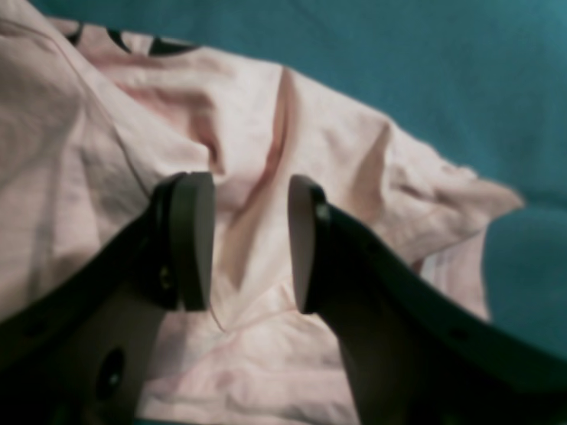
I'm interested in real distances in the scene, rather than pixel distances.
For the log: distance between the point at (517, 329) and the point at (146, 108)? ~0.250m.
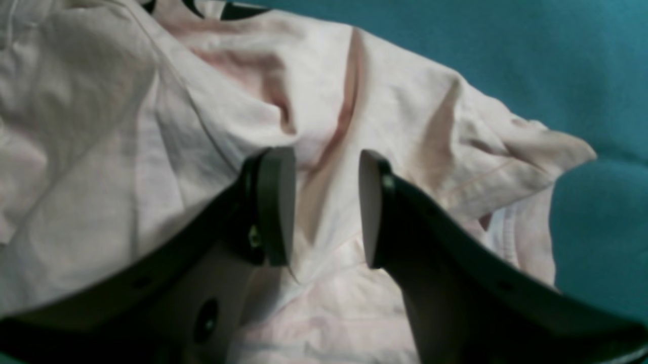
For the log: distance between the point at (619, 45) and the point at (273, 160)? ~0.244m.
